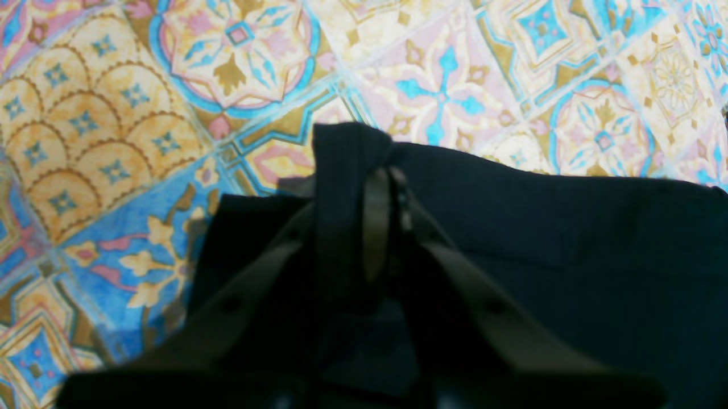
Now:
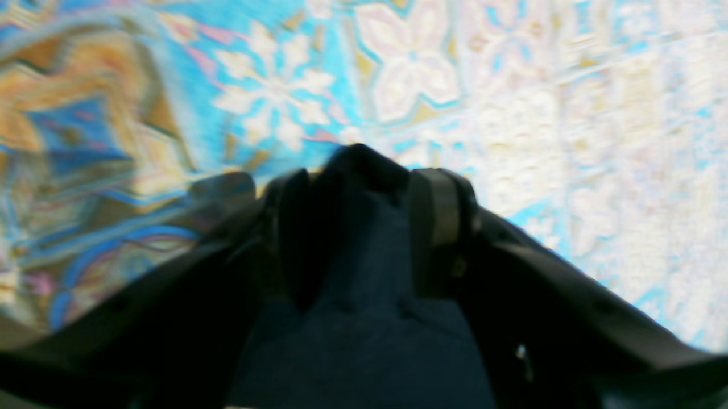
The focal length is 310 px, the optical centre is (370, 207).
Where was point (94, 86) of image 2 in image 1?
[28, 326]
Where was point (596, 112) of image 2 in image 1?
[606, 126]
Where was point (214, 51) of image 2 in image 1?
[115, 259]
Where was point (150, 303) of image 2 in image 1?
on the gripper
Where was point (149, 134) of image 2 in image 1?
[79, 352]
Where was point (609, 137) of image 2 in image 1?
[641, 147]
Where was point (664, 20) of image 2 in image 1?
out of view
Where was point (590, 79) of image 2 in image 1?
[579, 93]
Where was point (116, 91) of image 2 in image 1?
[45, 324]
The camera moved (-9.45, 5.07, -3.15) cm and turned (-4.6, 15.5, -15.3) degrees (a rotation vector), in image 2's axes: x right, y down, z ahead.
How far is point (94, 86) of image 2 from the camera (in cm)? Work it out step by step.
Same point in image 1: (28, 326)
Lens distortion: too large to triangulate
Depth by eye ~ 13.2 cm
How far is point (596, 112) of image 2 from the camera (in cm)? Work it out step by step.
Same point in image 1: (606, 126)
Lens distortion: small
With the camera's turn undone = (606, 126) rotated by (4.6, -15.5, 15.3) degrees = (510, 160)
Parallax in x = 510 - 596 = -86 px
Pixels from centre = 510 - 370 = 140 px
Depth = (focal length * move right - pixels from centre * move ahead) / parallax = (310 * (-9.45) - 140 * (-3.15)) / (-86) = (-2929.5 - (-441)) / (-86) = -2488.5 / (-86) = 28.9 cm
